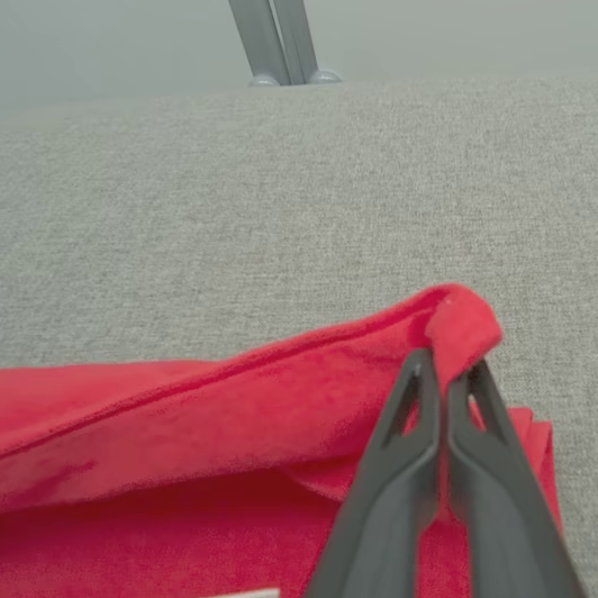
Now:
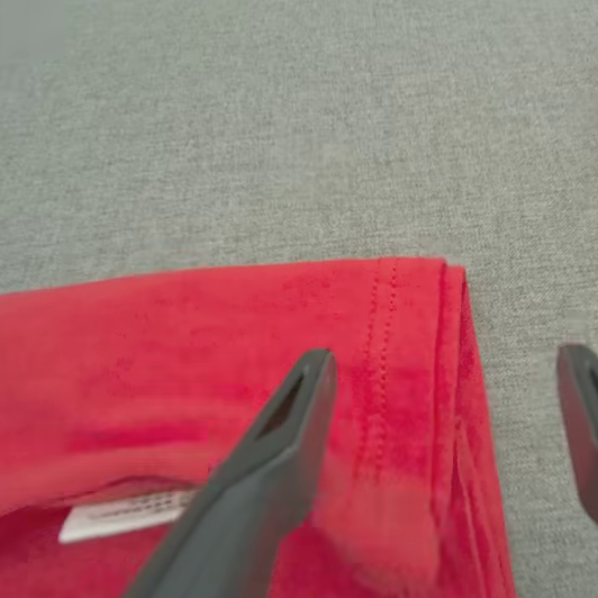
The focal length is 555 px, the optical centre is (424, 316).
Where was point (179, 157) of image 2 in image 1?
[267, 291]
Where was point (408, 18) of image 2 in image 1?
[499, 160]
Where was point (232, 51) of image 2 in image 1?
[326, 182]
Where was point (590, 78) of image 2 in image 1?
out of view
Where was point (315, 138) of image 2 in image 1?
[402, 282]
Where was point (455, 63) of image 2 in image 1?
[546, 212]
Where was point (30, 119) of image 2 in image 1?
[129, 236]
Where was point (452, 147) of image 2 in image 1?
[542, 304]
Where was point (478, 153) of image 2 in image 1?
[569, 312]
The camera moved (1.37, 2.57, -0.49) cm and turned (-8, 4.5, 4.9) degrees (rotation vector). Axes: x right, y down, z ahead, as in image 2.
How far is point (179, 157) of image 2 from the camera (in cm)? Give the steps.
In image 1: (267, 291)
Lens distortion: small
With the camera's turn undone = (267, 291) rotated by (8, -4.5, -4.9) degrees = (211, 227)
Parallax in y = 227 - 157 = 70 px
Pixels from centre = 227 - 316 = -89 px
Depth = (focal length · move down - pixels from centre · move ahead) / parallax = (555 · 2.57 - (-89) · (-0.49)) / 70 = (1426.35 - 43.61) / 70 = 1382.74 / 70 = 19.8 cm
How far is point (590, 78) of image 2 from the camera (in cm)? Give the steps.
In image 1: out of view, so can't triangulate
Estimated depth ≈ 21.2 cm
